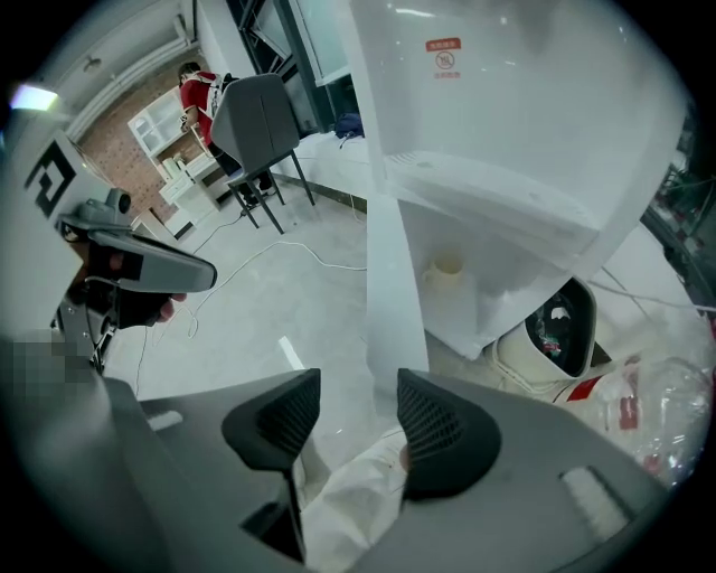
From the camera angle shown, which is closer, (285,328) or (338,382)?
(338,382)

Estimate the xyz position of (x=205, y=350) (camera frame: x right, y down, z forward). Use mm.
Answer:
(-747, 322, 638)

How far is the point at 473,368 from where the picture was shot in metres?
0.40

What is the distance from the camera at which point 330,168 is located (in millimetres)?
849

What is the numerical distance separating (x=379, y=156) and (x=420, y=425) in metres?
0.27

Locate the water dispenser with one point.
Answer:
(509, 102)

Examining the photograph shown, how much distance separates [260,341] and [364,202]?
832mm

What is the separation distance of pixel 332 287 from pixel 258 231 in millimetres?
881

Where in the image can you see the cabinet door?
[393, 223]

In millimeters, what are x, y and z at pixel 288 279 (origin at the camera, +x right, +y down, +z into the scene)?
(-324, -31, 767)

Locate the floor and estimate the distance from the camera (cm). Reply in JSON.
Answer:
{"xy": [280, 290], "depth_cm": 74.0}

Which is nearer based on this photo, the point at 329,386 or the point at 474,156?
the point at 474,156

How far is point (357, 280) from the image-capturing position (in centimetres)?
66.7

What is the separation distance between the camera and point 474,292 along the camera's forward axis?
0.40m

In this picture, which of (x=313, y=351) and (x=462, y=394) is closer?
(x=462, y=394)

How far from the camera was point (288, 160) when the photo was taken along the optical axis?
1214 mm

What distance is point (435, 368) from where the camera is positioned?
0.43 m

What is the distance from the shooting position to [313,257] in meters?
0.80

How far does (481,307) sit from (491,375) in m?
0.22

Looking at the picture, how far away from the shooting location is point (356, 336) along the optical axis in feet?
1.78
